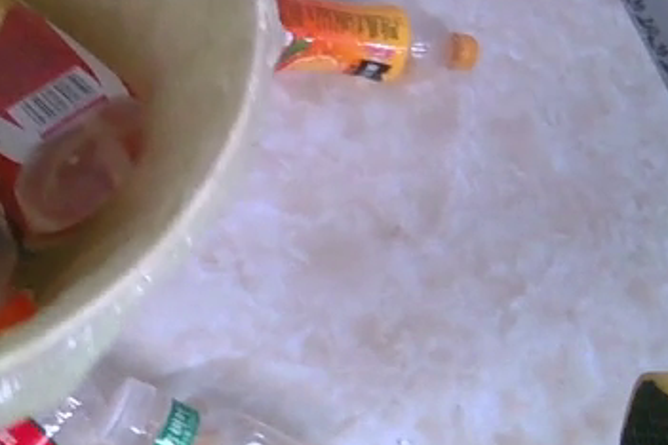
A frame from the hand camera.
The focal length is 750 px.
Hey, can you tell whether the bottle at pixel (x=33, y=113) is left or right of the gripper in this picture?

left

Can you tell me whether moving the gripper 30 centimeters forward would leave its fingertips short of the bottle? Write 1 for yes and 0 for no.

0

